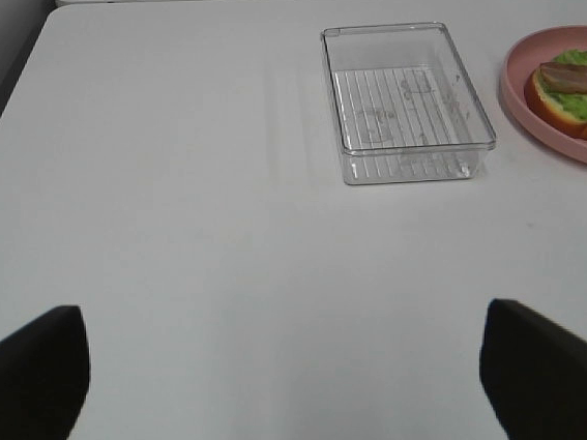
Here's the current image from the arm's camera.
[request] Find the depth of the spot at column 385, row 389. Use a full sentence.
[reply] The z-distance from the camera to the spot at column 385, row 389 is 35.5 cm.
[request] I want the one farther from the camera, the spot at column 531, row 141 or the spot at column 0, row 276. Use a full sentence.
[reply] Seen from the camera, of the spot at column 531, row 141 and the spot at column 0, row 276 the further one is the spot at column 531, row 141.
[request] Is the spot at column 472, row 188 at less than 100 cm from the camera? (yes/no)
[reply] Yes.
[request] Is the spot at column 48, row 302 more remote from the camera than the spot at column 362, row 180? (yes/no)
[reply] No.
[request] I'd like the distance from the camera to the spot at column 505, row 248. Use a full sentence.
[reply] The depth of the spot at column 505, row 248 is 42.9 cm.
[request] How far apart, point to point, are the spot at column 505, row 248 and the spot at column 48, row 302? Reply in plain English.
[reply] Straight-line distance, the spot at column 505, row 248 to the spot at column 48, row 302: 36.7 cm.
